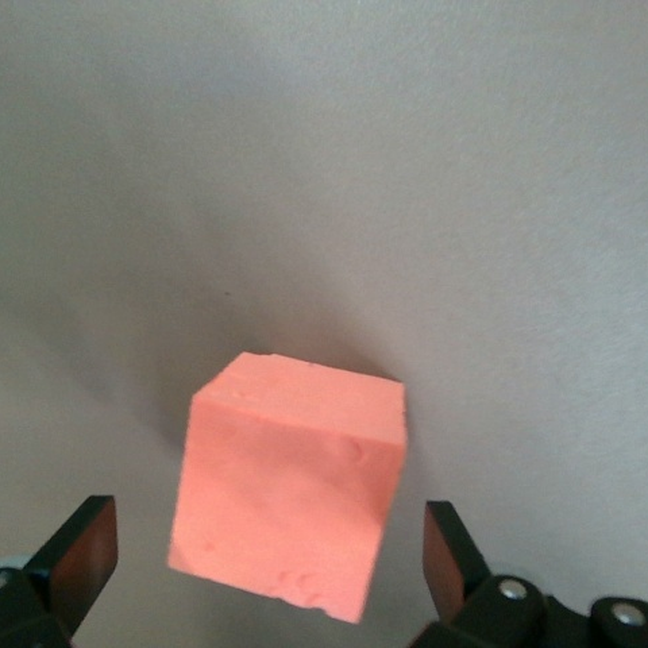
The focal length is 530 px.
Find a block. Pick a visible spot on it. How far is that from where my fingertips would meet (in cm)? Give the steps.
Where the fingertips would meet: pixel (271, 527), depth ≈ 16.4 cm
Block: pixel (294, 452), depth ≈ 14.7 cm
Forward = object depth - fingertip depth = 14.7 - 16.4 = -1.7 cm
Right of the fingertips ≈ 0.8 cm
Down from the fingertips ≈ -2.8 cm
Distance = √(forward² + right² + down²) = √((-1.7)² + 0.8² + (-2.8)²) = 3.4 cm
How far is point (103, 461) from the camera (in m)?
0.228
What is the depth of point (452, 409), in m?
0.195
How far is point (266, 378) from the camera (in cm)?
17.7
